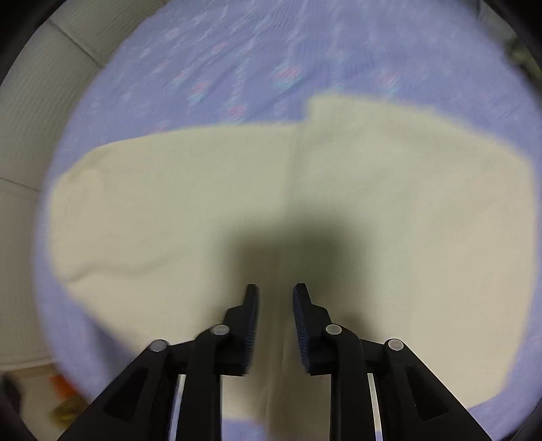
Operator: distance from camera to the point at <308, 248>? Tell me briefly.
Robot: Close to 12.8 cm.
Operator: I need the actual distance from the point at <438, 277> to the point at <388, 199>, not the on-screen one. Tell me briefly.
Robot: Approximately 6.7 cm.
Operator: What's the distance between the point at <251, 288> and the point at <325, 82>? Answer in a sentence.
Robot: They're about 17.8 cm apart.
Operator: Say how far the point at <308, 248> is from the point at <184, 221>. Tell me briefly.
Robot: Close to 9.4 cm.
